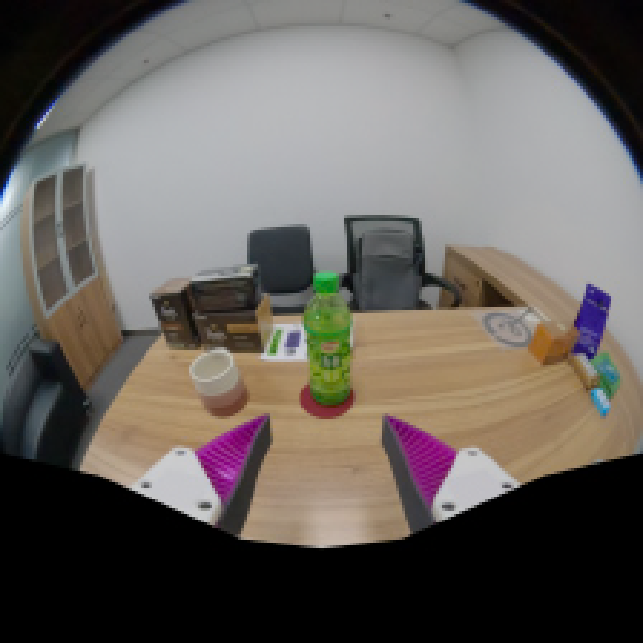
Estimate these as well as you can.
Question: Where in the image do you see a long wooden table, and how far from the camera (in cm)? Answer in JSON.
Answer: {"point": [432, 403], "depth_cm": 36}

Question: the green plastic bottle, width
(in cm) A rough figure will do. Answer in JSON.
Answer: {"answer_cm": 5}

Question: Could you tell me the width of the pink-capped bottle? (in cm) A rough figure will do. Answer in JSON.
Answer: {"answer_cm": null}

